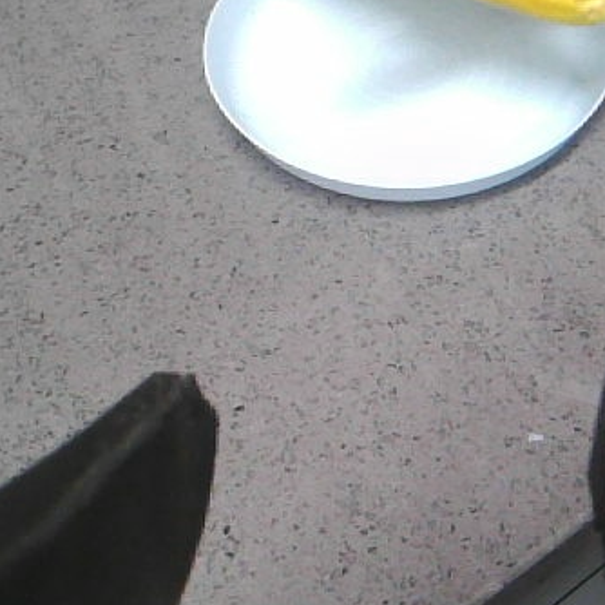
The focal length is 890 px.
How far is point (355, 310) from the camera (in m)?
0.329
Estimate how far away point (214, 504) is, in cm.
28.7
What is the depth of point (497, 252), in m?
0.343
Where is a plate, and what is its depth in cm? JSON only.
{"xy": [384, 89], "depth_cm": 39.5}
